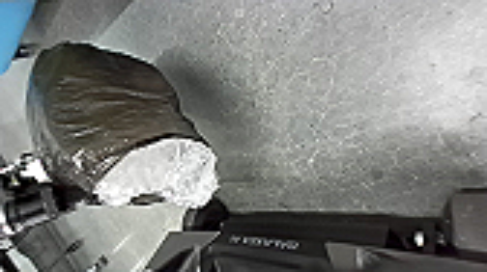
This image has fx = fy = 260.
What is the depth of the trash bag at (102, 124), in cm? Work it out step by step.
Real size ~ 24.3 cm
Endpoints: (30, 124), (189, 124)
Size in pixels = 189 - 30 = 159 px
Depth = focal length * real size / size in pixels = 260 * 24.3 / 159 = 39.7 cm
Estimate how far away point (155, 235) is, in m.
1.104
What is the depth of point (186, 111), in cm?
67.2
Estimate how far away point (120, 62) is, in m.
0.452
